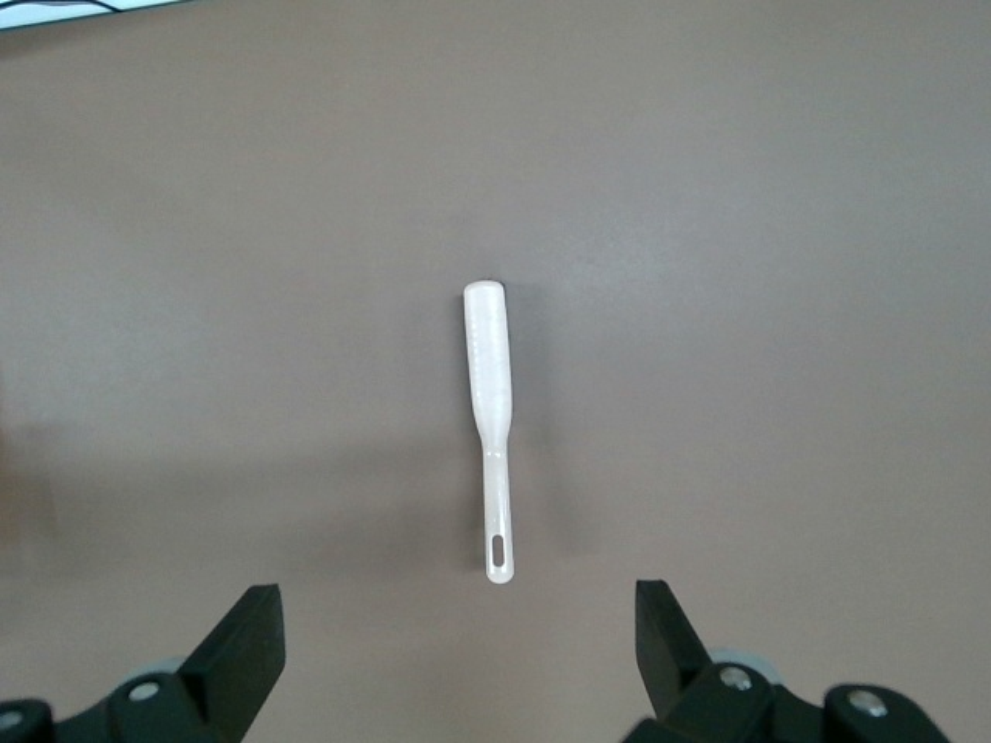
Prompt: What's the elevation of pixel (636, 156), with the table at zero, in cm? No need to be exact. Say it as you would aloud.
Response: zero centimetres

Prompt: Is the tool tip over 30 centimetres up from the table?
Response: yes

